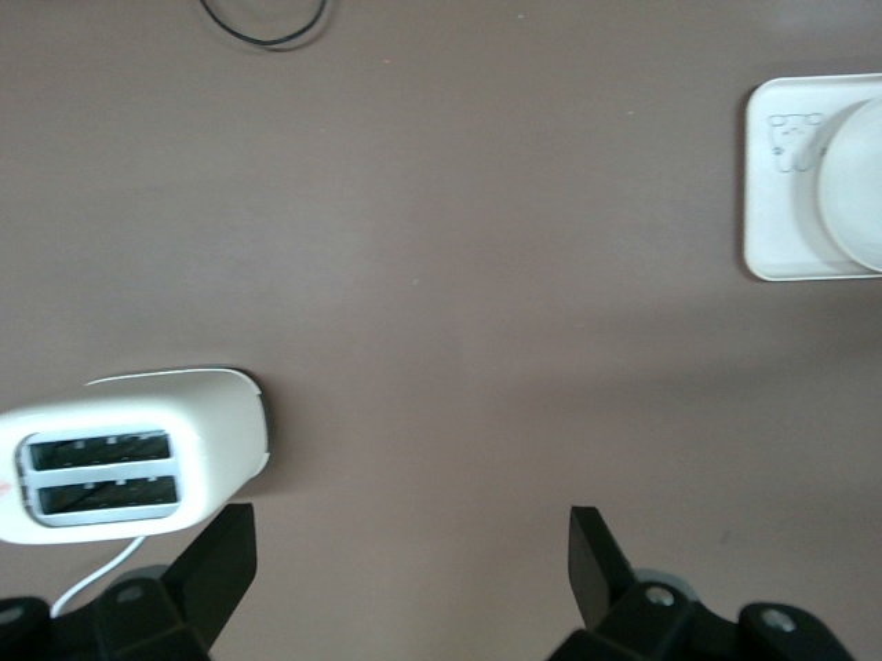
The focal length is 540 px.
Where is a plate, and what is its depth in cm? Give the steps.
Location: (849, 178)
Opposite edges: (849, 117), (849, 255)
Span in the image = 255 - 117 = 138 px
Actual span ≈ 15.1 cm
Distance = focal length * actual span / span in the image = 540 * 15.1 / 138 = 59.1 cm
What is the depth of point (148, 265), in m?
0.611
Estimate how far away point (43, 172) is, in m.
0.601
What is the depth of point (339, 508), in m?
0.639
